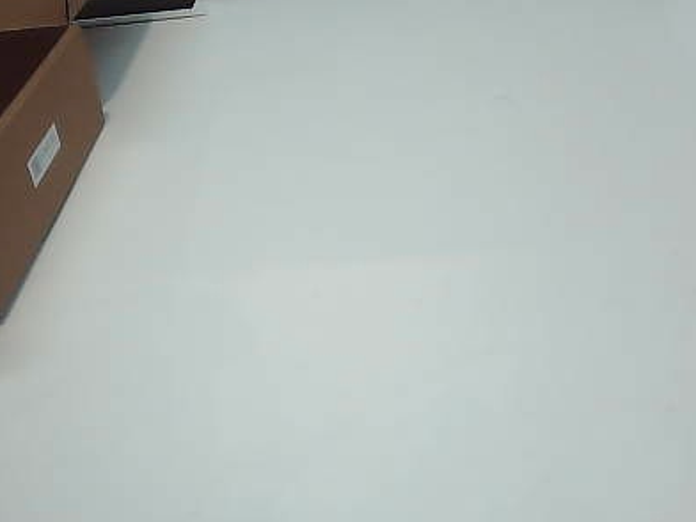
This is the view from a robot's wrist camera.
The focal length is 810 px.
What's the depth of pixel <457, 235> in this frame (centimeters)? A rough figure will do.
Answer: 36 cm
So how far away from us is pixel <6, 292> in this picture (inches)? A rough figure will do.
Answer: 13 in
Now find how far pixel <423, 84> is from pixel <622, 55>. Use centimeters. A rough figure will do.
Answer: 12 cm
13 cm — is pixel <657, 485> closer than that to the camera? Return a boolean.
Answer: false
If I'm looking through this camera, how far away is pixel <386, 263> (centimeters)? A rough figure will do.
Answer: 34 cm
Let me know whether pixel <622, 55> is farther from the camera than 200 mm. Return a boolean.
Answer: true
